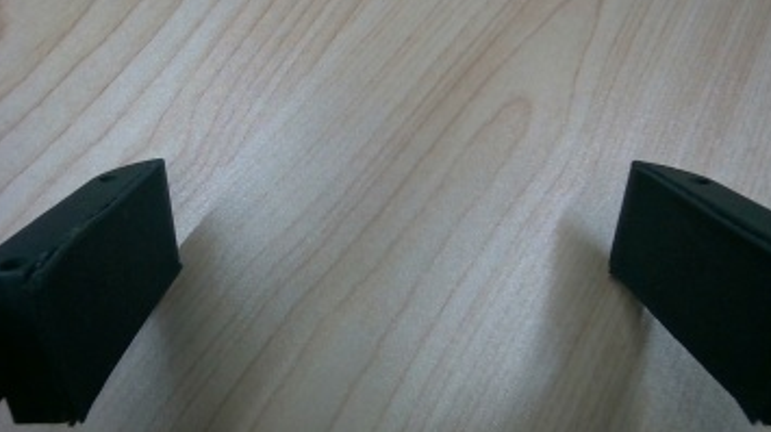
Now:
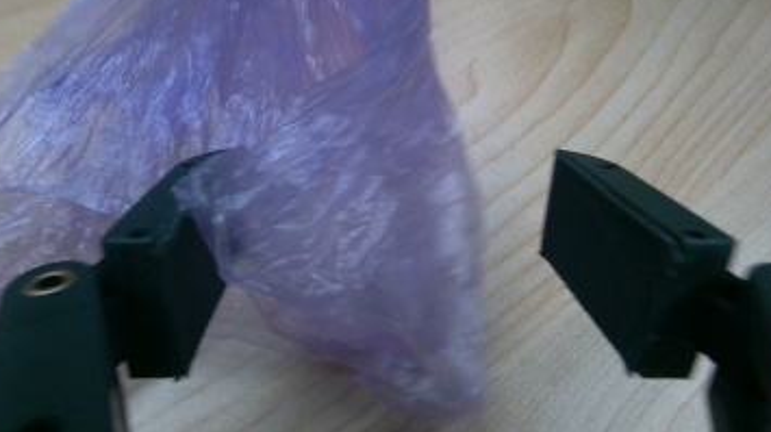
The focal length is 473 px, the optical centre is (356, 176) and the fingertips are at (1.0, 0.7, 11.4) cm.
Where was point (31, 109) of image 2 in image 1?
out of view
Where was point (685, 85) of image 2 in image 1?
out of view
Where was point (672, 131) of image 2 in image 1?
[255, 27]
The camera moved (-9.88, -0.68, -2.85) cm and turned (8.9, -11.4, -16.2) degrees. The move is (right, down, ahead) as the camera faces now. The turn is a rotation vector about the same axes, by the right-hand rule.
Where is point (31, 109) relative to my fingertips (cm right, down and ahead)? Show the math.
Same point in image 1: out of view, so can't triangulate
Depth ≈ 17.3 cm
Right of the camera = (x − centre x) × depth ÷ focal length = (31 − 356) × 17.3 ÷ 473 = -11.9 cm
Down from the camera = (y − centre y) × depth ÷ focal length = (109 − 176) × 17.3 ÷ 473 = -2.5 cm
Offset = (right, down, depth) − fingertips = (-11.9, -2.5, 17.3) − (1.0, 0.7, 11.4) = (-12.9, -3.2, 5.9) cm
Is that point where the fingertips would close? no
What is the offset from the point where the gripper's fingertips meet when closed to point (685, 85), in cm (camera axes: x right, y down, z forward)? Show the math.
Same point in image 1: out of view, so can't triangulate
Depth ≈ 17.0 cm
Right of the camera ≈ 12.0 cm
Down from the camera ≈ -3.3 cm
Offset = (right, down, depth) − fingertips = (12.0, -3.3, 17.0) − (1.0, 0.7, 11.4) = (11.0, -4.0, 5.6) cm
Is that point where the fingertips would close? no
